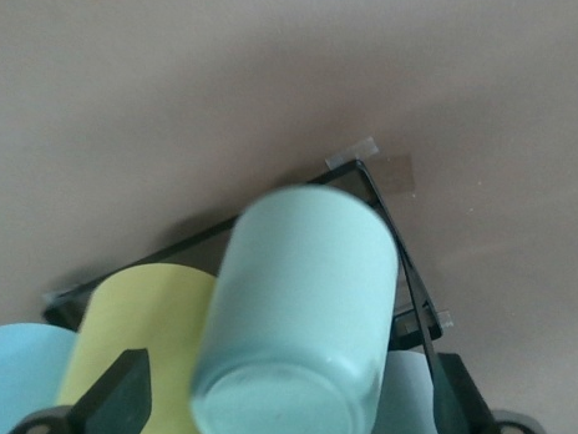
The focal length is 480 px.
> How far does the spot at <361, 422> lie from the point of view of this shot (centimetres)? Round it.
16 centimetres
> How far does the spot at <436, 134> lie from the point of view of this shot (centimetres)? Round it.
27 centimetres
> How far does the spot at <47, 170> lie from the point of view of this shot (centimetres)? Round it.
30 centimetres
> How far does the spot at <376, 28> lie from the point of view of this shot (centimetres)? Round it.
25 centimetres
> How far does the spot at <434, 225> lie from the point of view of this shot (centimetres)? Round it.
30 centimetres
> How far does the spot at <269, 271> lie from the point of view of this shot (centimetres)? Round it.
17 centimetres
